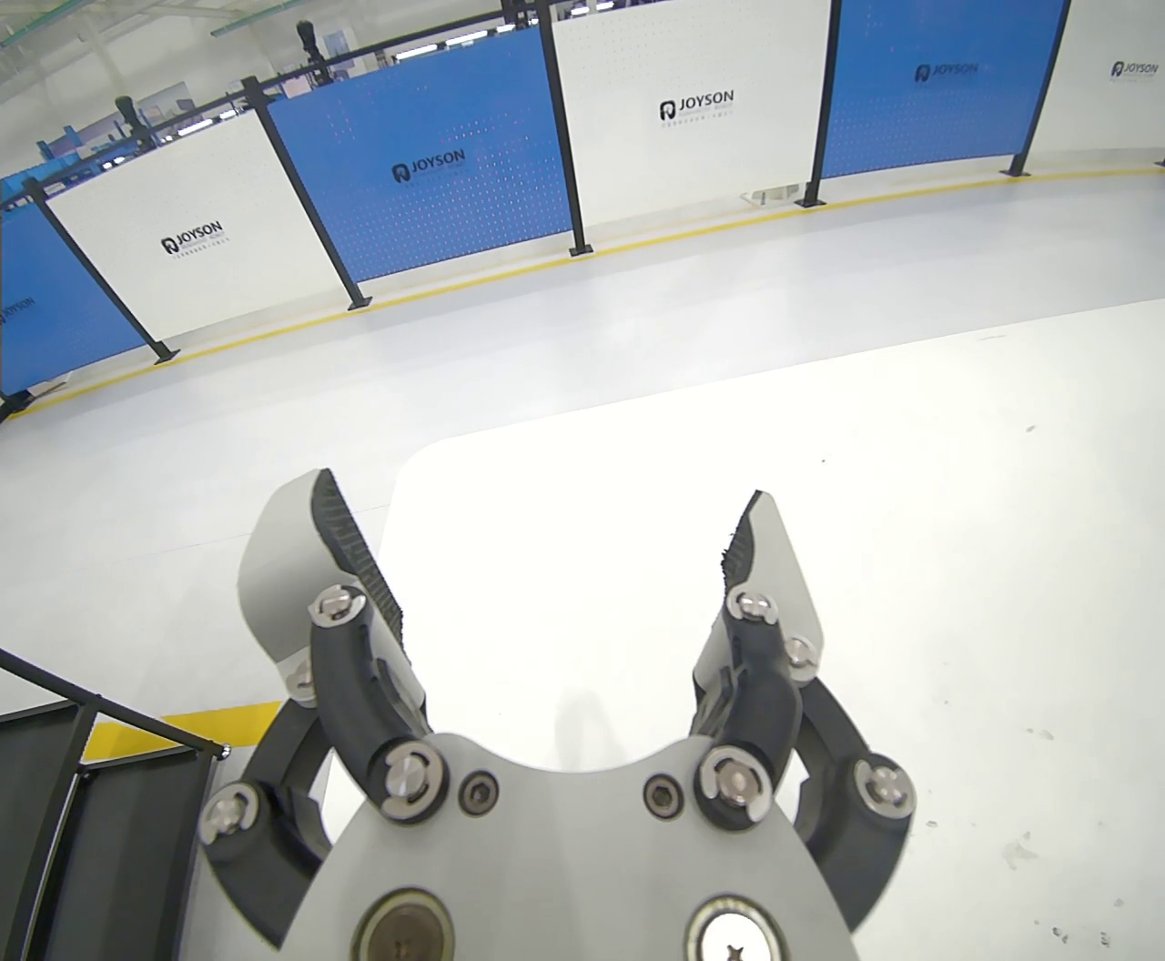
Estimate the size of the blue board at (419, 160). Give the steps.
Physical size ~ 137.6 cm
Edge pixels: (307, 189), (554, 127)
Size in pixels = sqrt((554 - 307)**2 + (189 - 127)**2) = 255 px
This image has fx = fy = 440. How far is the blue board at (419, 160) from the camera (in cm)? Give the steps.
Depth = focal length * physical size / size in pixels = 440 * 137.6 / 255 = 237.4 cm
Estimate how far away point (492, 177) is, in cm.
233.2
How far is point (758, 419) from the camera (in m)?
0.40
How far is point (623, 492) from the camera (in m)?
0.37
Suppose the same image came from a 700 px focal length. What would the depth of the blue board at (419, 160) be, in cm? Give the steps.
Depth = focal length * physical size / size in pixels = 700 * 137.6 / 255 = 377.7 cm
